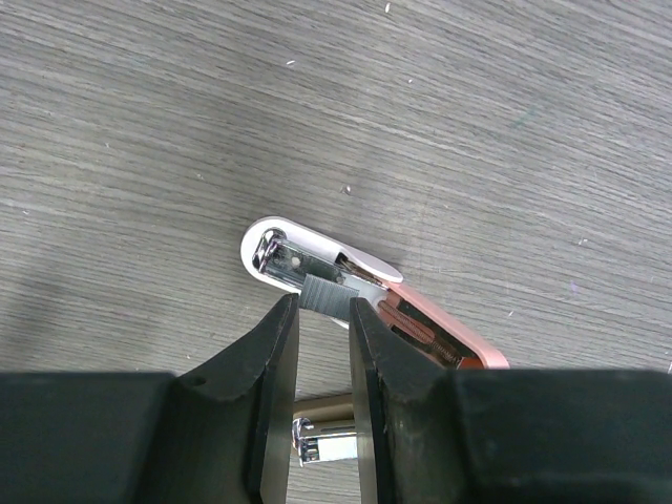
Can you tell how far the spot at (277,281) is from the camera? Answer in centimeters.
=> approximately 17.5 cm
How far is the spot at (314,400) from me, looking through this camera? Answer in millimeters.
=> approximately 201 mm
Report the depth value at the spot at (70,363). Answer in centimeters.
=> approximately 18.1 cm
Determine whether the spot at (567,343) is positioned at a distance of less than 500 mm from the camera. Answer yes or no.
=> yes
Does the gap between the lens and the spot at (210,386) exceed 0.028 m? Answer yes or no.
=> yes
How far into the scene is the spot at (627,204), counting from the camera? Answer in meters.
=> approximately 0.194 m
